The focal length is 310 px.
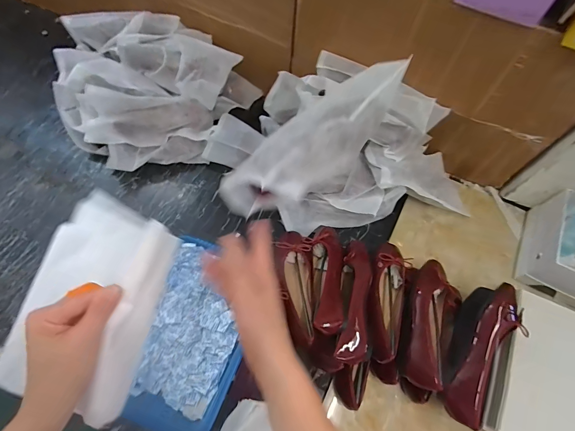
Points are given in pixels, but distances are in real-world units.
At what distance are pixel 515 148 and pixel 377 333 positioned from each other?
52.2 cm

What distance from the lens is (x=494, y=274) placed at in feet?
2.40

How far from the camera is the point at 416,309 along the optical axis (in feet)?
1.99

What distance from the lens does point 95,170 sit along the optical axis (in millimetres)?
839

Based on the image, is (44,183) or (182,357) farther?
(44,183)

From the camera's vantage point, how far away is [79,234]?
0.42m

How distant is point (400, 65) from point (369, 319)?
44.3cm

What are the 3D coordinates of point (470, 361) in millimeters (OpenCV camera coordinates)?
(314, 252, 537)

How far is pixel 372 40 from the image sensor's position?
0.65 meters

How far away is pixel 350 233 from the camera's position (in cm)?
77.0

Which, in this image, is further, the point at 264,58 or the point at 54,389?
the point at 264,58

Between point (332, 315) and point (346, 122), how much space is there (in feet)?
1.15

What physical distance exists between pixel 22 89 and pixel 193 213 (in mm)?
705

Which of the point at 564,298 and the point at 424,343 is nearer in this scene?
the point at 424,343

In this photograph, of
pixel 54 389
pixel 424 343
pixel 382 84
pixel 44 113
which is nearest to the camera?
pixel 54 389

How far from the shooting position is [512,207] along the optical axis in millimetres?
806

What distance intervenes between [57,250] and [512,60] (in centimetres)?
80.1

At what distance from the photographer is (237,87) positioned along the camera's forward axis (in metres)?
0.95

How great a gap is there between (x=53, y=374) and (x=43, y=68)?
1.08m

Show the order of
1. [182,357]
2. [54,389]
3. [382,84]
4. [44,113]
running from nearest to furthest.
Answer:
1. [54,389]
2. [382,84]
3. [182,357]
4. [44,113]

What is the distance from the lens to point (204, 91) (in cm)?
82.7

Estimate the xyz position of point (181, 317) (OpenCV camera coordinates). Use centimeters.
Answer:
(-22.4, 21.6, 66.2)

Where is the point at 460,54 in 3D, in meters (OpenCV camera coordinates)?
(0.336, -0.313, 0.608)
